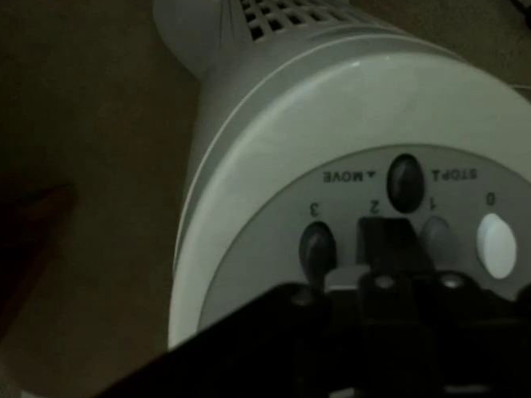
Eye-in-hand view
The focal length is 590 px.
From the camera's view, the greyish button near <437, 239> is on which side of the dark button near <318, 251>: right or left?
[1] left
[2] right
2

Asked which side of the greyish button near <437, 239> the dark button near <318, 251> is on, which answer would be a lie, left or right?
[1] right
[2] left
1

